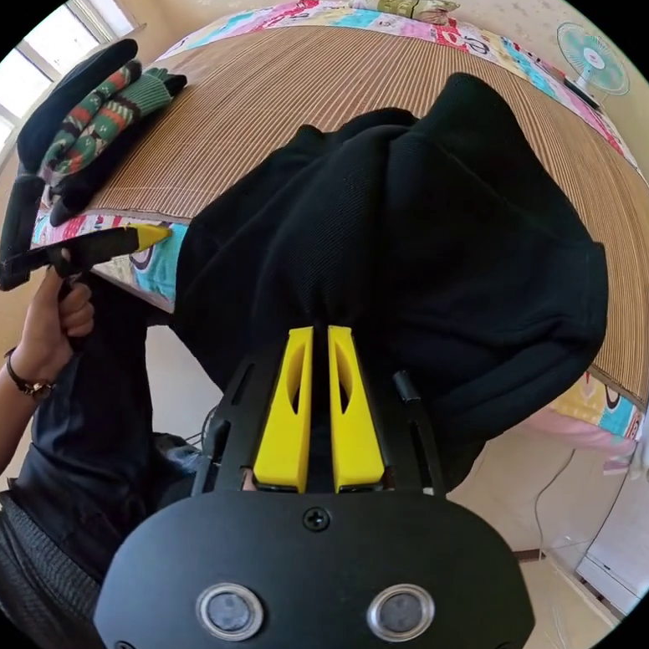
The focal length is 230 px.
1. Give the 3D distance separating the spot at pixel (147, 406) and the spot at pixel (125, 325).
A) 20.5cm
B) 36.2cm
A
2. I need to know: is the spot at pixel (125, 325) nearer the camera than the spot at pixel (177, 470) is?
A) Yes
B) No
B
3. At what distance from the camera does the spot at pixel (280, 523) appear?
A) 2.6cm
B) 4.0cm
B
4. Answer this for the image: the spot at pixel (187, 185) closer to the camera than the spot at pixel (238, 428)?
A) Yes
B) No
B
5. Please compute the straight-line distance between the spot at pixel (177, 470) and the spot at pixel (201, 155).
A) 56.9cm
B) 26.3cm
A
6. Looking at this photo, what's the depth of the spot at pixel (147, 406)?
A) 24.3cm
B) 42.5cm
B
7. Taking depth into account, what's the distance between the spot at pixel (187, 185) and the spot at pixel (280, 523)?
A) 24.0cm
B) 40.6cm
B
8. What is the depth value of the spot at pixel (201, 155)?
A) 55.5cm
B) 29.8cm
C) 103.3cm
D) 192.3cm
B
